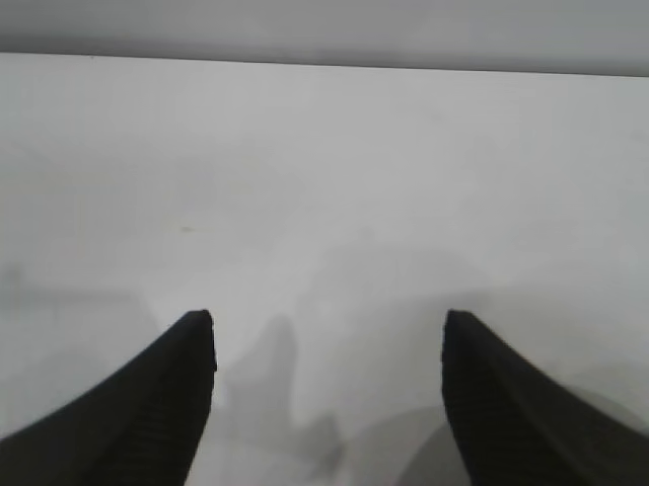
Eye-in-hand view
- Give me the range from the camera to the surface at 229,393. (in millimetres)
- Approx. 236 mm
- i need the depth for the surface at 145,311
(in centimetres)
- Approx. 23.5 cm
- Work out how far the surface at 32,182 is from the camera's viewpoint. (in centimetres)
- Approx. 23.7 cm
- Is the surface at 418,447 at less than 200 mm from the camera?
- No
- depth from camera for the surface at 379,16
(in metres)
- Approx. 0.304 m
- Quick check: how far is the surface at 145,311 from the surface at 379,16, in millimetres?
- Approx. 207 mm
